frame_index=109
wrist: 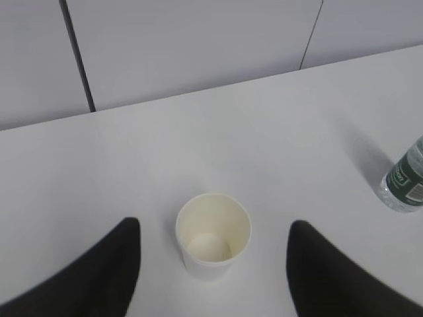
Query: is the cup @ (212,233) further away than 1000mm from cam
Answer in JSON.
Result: {"result": false}
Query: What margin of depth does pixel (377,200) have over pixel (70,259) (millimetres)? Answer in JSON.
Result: {"result_mm": 84}
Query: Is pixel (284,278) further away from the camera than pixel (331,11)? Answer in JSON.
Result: {"result": false}
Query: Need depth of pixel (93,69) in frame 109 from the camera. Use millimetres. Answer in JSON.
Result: {"result_mm": 462}
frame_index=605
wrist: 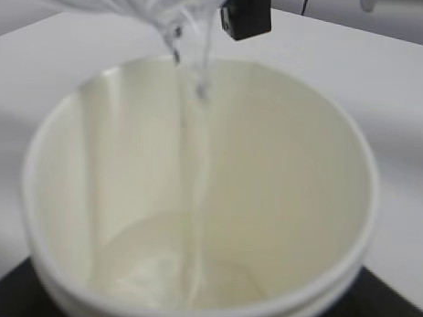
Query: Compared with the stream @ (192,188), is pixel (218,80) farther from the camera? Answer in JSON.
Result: {"result": false}
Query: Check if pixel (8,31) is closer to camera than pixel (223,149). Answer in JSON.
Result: {"result": false}
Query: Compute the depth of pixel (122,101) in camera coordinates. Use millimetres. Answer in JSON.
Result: {"result_mm": 114}
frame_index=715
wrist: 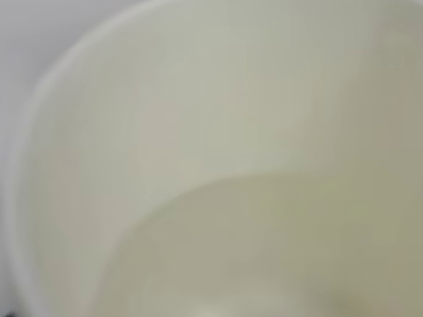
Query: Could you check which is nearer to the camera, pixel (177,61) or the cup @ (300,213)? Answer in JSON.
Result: {"result": "pixel (177,61)"}
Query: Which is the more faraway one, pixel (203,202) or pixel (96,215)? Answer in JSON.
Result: {"result": "pixel (203,202)"}
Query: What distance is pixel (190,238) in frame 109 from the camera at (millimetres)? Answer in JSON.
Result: {"result_mm": 378}
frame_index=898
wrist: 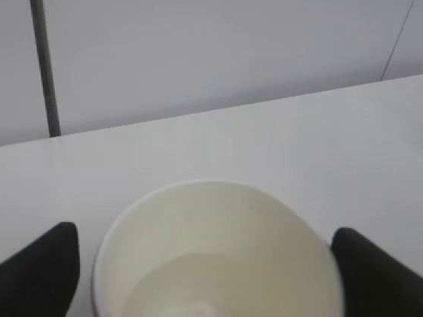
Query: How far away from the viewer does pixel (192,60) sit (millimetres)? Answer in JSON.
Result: {"result_mm": 321}
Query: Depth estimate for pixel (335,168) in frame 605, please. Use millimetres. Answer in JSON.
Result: {"result_mm": 103}
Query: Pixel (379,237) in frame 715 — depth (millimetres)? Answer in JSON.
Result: {"result_mm": 134}
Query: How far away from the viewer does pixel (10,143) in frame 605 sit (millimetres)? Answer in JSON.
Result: {"result_mm": 312}
